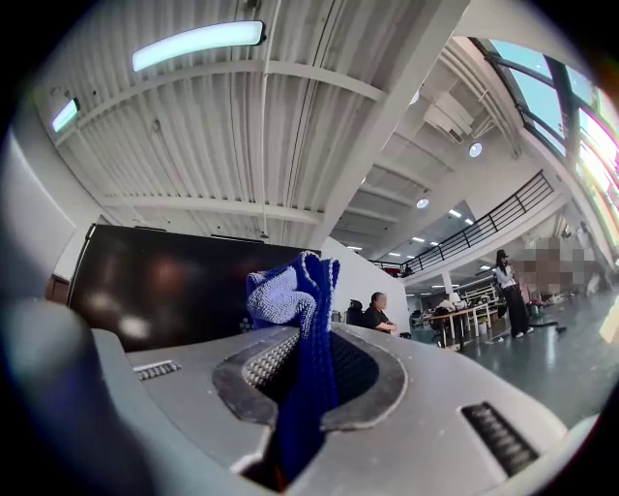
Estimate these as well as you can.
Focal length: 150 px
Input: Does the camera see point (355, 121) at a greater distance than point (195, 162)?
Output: Nope
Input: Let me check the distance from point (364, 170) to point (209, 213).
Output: It comes to 300 cm.
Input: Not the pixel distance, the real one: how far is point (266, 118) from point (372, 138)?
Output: Straight line: 114 cm.
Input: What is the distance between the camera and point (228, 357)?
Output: The depth is 5 cm.
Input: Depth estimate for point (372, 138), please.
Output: The camera is 117 cm from point (372, 138).
